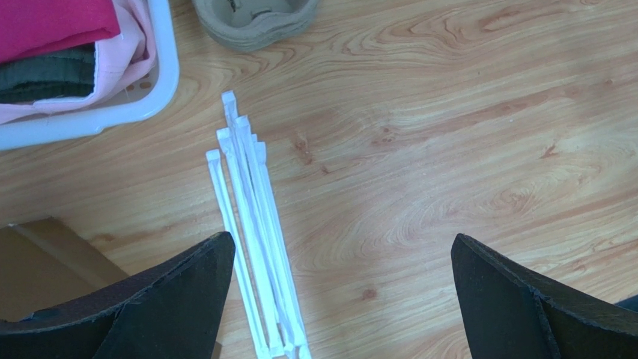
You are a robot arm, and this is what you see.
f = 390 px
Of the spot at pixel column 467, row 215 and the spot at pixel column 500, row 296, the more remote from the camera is the spot at pixel column 467, row 215.
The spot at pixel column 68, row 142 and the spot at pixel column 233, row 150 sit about 15.7 centimetres from each other.
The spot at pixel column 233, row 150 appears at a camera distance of 39.9 centimetres.
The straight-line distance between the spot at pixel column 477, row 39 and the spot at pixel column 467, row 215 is 19.6 centimetres.
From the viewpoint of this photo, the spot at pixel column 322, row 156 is 41.3 centimetres away.
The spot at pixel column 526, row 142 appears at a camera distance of 43.2 centimetres.
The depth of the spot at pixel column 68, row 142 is 39.0 centimetres.
